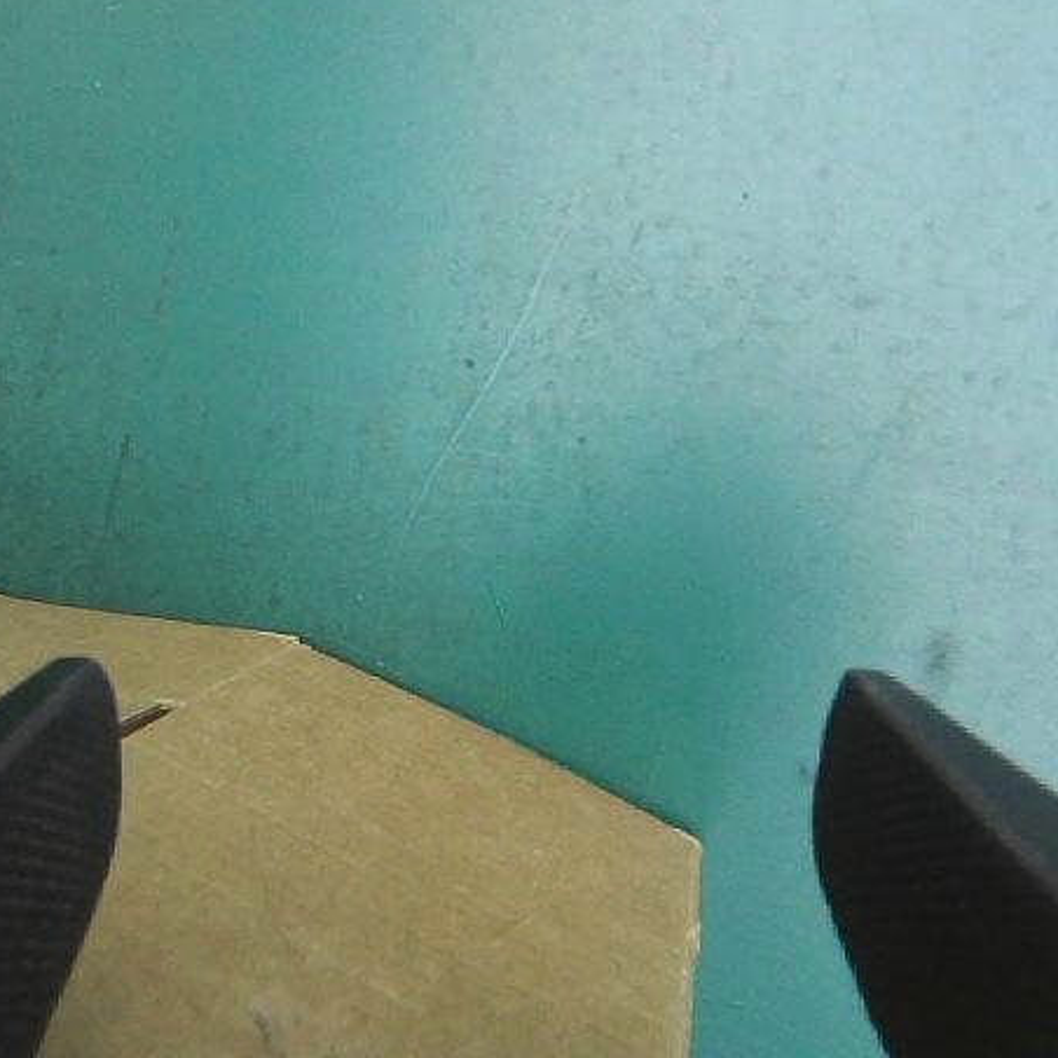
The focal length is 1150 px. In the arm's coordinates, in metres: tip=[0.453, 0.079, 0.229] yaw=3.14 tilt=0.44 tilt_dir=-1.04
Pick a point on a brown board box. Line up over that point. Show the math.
Brown board box: pixel (539, 930)
Spot straight below the gripper: (608, 595)
Offset right in the picture: about -0.003 m
Offset up in the picture: about -0.045 m
Picture right, in the arm's axes = (cos(yaw), sin(yaw)) = (cos(3.14), sin(3.14)) = (-1.000, 0.002)
Picture up, in the arm's axes = (-sin(yaw), cos(yaw)) = (-0.002, -1.000)
Move = offset right * picture right + offset up * picture up = -0.003 * (-1.000, 0.002) + (-0.045) * (-0.002, -1.000) = (0.003, 0.045) m
Goal = tip + move = (0.453, 0.079) + (0.003, 0.045) = (0.456, 0.124) m
Distance to move = sqrt(0.003^2 + 0.045^2) = 0.045 m
Lined up to begin with (within 0.02 m)? 0.045 >= 0.02, so no
